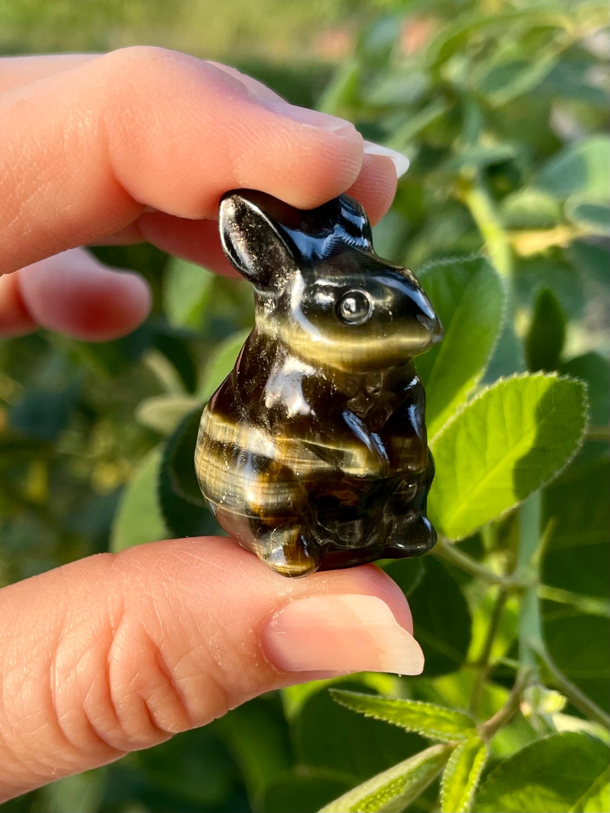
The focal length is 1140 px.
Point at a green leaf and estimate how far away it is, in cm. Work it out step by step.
Location: (463, 332)
Endpoints: (433, 435), (473, 259)
Apparent span = sqrt((473 - 433)^2 + (435 - 259)^2) = 180 px
Physical span ≈ 2.2 cm
Depth = focal length * physical span / apparent span = 1140 * 2.2 / 180 = 13.9 cm
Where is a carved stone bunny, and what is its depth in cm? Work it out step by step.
Location: (319, 394)
Endpoints: (312, 212), (329, 567)
Apparent span = sqrt((329 - 312)^2 + (567 - 212)^2) = 355 px
Physical span ≈ 3.8 cm
Depth = focal length * physical span / apparent span = 1140 * 3.8 / 355 = 12.2 cm
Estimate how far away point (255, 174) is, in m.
0.124
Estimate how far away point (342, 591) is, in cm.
12.5
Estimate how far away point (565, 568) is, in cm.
16.0
